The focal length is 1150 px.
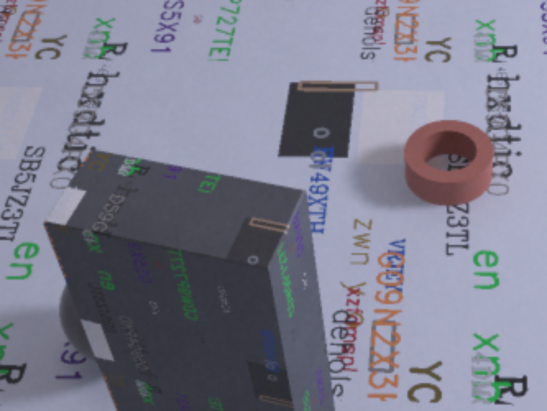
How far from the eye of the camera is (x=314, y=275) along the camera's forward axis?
444mm

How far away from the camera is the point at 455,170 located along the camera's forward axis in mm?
635

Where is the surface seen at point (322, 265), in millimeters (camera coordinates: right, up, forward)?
(27, -32, 624)

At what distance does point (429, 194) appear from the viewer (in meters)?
0.641

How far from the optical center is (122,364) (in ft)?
1.549

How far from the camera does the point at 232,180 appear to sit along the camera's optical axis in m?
0.419

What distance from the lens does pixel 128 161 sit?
16.99 inches

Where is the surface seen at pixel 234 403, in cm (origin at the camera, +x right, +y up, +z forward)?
(-1.6, -7.9, 46.5)

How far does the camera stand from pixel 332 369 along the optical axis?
57.8 centimetres

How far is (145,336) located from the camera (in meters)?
0.450

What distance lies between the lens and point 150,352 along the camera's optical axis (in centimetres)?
45.8

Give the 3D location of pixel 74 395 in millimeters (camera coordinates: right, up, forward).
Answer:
(-98, -95, 585)
